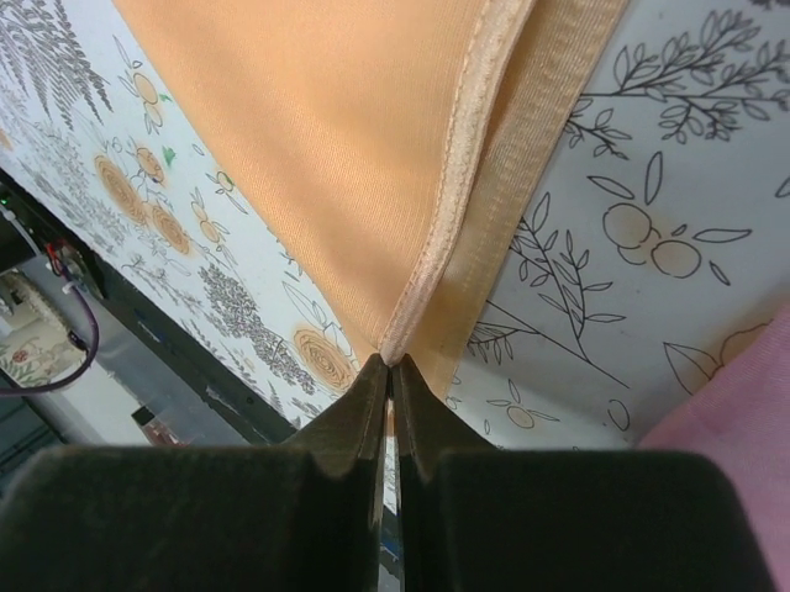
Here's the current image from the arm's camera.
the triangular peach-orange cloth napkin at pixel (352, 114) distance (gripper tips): 0.07 metres.
